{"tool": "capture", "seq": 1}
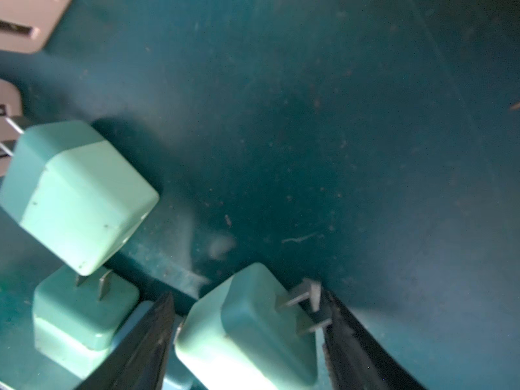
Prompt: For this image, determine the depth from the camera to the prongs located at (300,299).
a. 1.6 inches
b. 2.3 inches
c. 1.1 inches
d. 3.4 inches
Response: d.

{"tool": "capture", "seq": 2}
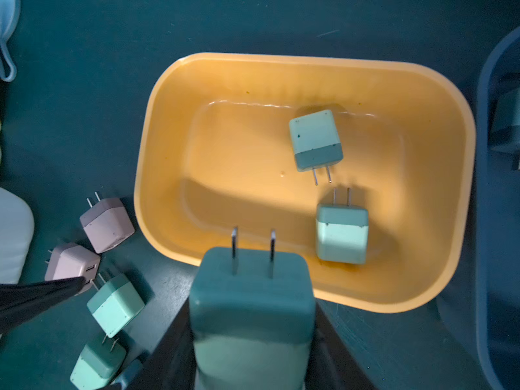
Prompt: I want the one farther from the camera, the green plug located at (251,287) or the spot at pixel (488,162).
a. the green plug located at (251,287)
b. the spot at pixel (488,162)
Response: b.

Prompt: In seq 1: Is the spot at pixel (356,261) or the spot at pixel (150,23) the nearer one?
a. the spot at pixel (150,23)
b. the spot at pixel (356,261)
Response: a.

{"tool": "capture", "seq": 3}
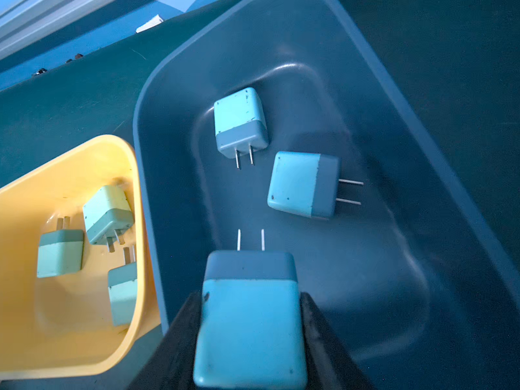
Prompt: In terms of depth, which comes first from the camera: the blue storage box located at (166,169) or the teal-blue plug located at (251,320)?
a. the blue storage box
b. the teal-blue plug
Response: b.

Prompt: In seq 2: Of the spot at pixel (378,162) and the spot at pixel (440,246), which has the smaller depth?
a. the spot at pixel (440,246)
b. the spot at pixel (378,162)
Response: a.

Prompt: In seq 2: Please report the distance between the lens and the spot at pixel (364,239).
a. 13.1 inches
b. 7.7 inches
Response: b.

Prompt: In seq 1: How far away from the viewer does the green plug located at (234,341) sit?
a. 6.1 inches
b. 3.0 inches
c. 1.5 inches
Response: b.

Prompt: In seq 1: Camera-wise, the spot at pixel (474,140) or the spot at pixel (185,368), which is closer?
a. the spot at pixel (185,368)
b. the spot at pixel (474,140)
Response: b.

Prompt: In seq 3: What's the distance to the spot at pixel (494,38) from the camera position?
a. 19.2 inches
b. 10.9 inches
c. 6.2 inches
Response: c.

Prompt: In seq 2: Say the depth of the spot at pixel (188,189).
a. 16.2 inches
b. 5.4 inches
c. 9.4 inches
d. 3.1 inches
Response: c.

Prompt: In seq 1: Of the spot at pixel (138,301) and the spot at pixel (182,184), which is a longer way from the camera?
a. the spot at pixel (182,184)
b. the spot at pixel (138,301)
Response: b.

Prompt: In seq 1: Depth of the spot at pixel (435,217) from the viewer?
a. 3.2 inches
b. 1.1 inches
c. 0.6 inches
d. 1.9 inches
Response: a.

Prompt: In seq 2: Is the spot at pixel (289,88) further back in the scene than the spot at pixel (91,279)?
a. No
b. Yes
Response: a.

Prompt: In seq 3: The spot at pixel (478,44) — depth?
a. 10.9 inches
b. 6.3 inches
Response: b.

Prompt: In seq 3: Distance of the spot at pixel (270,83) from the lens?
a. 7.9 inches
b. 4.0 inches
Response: a.

